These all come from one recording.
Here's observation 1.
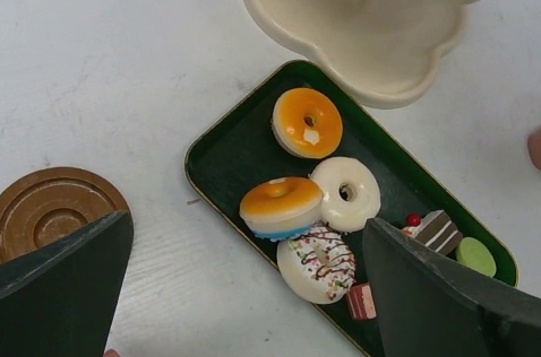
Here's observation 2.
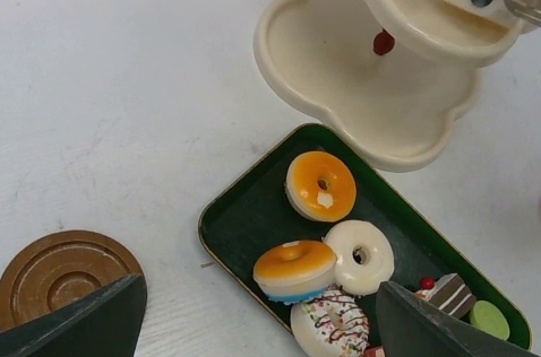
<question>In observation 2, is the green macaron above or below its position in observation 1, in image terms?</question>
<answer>below</answer>
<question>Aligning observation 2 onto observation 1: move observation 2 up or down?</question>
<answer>up</answer>
